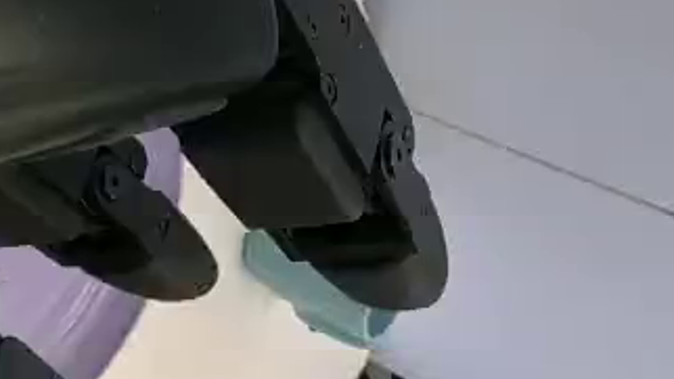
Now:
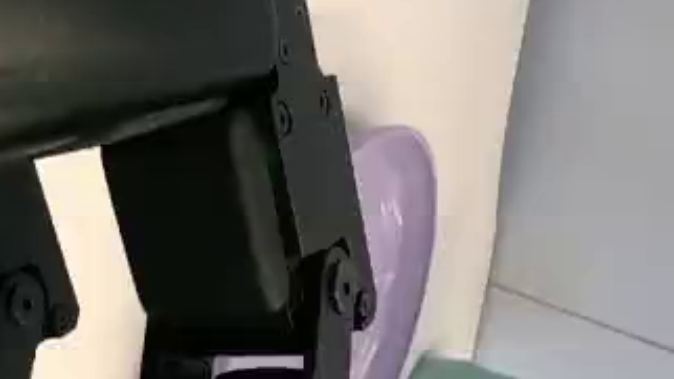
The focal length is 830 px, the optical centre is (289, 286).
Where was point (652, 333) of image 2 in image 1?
[541, 152]
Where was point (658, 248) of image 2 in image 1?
[537, 58]
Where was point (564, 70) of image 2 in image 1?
out of view
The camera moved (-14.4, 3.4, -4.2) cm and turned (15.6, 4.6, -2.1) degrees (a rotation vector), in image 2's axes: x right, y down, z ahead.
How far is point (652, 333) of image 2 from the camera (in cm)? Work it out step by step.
Same point in image 1: (541, 152)
Lens distortion: small
Corrected for the turn = (541, 152) rotated by (-15.6, -4.6, 2.1) degrees = (469, 388)
Disparity in x = 469 − 652 = -183 px
Pixels from centre = 469 − 289 = 180 px
Depth = (focal length × move right − pixels from centre × move ahead) / disparity = (830 × (-14.4) − 180 × (-4.2)) / (-183) = (-11952 − (-756)) / (-183) = -11196 / (-183) = 61.2 cm
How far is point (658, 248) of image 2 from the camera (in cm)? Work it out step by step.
Same point in image 1: (537, 58)
Lens distortion: small
Corrected for the turn = (537, 58) rotated by (-15.6, -4.6, 2.1) degrees = (462, 299)
Disparity in x = 462 − 658 = -196 px
Pixels from centre = 462 − 289 = 173 px
Depth = (focal length × move right − pixels from centre × move ahead) / disparity = (830 × (-14.4) − 173 × (-4.2)) / (-196) = (-11952 − (-726.6)) / (-196) = -11225.4 / (-196) = 57.3 cm
